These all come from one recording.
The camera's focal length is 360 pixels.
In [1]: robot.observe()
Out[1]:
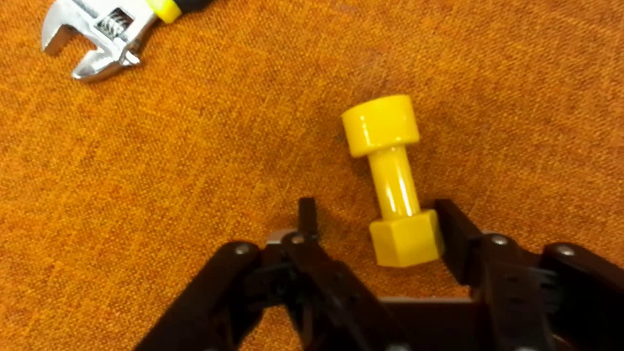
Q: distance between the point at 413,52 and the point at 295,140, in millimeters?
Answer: Around 70 mm, point to point.
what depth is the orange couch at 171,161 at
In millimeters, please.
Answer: That's 164 mm.
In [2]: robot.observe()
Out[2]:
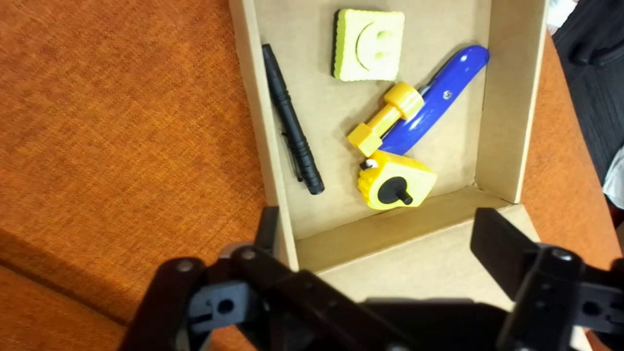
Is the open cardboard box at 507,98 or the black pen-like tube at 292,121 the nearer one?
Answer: The black pen-like tube is the nearer one.
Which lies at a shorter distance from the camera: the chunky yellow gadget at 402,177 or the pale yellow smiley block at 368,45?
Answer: The pale yellow smiley block is closest.
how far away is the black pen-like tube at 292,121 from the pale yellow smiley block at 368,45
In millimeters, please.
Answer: About 83 mm.
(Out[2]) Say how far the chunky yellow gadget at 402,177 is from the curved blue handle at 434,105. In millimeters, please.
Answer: 73 mm
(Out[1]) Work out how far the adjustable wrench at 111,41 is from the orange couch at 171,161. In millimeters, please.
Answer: Roughly 61 mm in a straight line.
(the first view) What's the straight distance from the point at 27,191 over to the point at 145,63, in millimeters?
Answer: I get 79 mm.
